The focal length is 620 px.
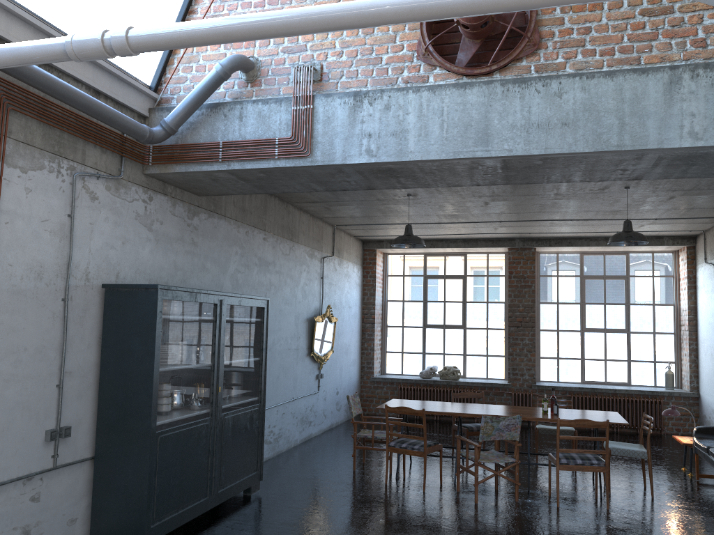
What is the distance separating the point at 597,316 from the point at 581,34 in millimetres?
9337

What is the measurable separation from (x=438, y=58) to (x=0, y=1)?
134 inches

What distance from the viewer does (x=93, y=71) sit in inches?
212

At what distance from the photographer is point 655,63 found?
501cm

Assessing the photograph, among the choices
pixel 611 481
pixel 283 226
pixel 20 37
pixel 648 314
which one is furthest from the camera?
pixel 648 314

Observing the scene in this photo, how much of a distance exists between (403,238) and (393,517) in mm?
3845

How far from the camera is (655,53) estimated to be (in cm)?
502

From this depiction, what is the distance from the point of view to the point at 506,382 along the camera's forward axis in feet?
43.6

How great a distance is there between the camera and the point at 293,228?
9.97 m

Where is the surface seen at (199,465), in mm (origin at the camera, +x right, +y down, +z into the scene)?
(-1536, 1929, 6014)

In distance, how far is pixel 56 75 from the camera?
5003 mm

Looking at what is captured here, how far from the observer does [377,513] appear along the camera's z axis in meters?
6.56

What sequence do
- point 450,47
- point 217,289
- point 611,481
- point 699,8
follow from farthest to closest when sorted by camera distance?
1. point 611,481
2. point 217,289
3. point 450,47
4. point 699,8

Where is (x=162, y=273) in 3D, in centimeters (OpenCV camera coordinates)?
(-203, 6, 643)

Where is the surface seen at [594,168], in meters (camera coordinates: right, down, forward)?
(2.11, -0.88, 5.51)

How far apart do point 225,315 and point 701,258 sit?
9.56 meters

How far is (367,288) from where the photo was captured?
14.0 m

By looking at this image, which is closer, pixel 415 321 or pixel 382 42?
pixel 382 42

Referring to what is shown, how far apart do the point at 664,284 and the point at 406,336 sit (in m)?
5.65

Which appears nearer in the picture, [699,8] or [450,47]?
[699,8]

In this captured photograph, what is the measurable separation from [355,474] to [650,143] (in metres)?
5.53

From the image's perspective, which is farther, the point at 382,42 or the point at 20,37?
the point at 382,42

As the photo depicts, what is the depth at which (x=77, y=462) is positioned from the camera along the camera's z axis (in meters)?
5.20
